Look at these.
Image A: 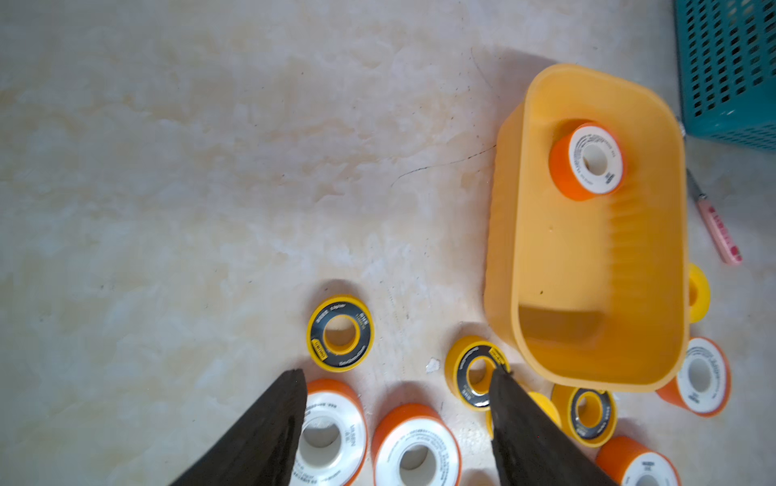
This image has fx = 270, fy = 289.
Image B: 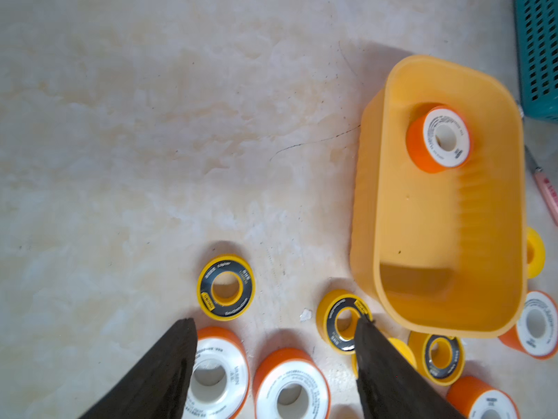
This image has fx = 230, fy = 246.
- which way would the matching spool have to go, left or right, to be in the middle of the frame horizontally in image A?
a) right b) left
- b) left
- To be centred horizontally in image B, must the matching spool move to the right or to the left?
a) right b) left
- b) left
